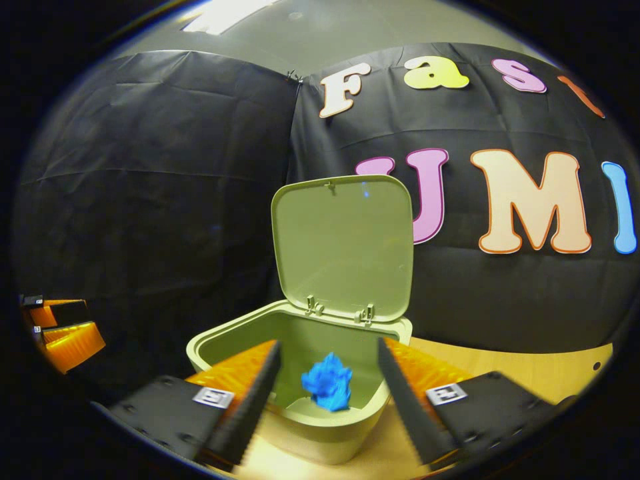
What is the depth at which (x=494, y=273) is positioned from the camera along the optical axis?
0.40 m

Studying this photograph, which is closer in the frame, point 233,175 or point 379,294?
point 379,294

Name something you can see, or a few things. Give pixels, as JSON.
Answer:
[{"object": "blue crumpled paper", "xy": [328, 390]}]

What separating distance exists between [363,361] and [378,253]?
7.56 inches

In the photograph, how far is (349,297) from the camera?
0.28m

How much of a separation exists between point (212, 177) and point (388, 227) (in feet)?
2.13

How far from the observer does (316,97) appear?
30.99 inches

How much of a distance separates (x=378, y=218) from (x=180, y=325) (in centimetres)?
94.6

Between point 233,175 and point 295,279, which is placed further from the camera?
point 233,175

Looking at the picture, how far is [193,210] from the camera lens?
62.7cm

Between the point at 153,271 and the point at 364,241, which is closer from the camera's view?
the point at 364,241

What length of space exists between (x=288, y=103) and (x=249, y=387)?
1.15 metres

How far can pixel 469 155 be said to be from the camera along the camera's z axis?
1.384 feet

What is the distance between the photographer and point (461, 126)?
41.9 centimetres

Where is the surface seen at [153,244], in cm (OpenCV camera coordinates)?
(-65.7, 1.3, 64.6)

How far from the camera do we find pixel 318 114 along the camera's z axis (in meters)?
0.78

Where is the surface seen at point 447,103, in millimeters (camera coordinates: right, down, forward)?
(384, -486, 432)

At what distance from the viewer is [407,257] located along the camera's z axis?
0.23m
